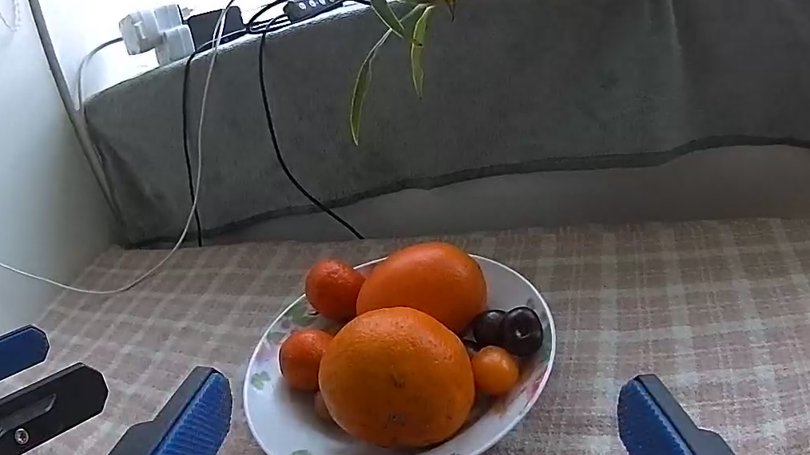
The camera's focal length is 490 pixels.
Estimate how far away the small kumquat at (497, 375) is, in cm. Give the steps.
Actual span ≈ 2.5 cm
Edges: (491, 346), (502, 396)
Apparent span = √((502 - 491)² + (396 - 346)²) = 51 px
Distance from the camera = focal length · actual span / apparent span = 490 · 2.5 / 51 = 24.0 cm
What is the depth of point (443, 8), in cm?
35.3
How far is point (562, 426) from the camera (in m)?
0.233
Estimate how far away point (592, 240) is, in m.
0.362
